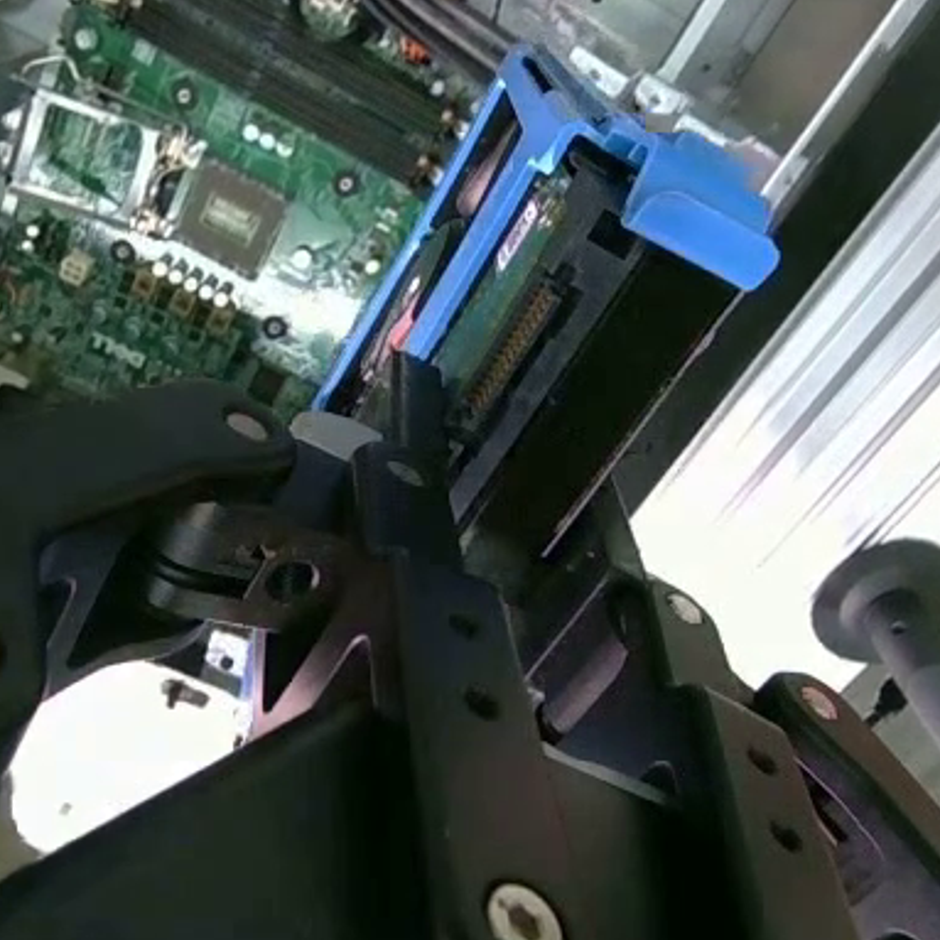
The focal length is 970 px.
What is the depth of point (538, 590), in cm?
14.5
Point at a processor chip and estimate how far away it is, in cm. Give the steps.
Pixel: (231, 217)
Endpoints: (186, 197), (274, 241)
Size in the image = √((274 − 186)² + (241 − 197)²) = 98 px
Real size ≈ 4.1 cm
Distance from the camera = focal length × real size ÷ size in the image = 970 × 4.1 ÷ 98 = 40.6 cm
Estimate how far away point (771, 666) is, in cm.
57.1
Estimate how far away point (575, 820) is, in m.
0.085
